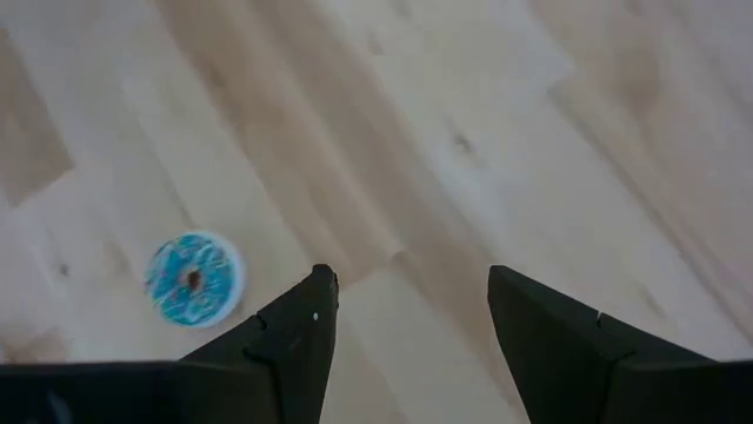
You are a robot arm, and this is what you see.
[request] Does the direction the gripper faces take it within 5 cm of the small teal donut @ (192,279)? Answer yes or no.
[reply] no
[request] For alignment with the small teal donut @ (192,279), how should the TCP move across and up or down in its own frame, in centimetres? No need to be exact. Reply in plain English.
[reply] You'd move 10 cm left and 4 cm down.
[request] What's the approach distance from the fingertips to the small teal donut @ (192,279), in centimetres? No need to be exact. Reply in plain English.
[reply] Looks like 7 cm.
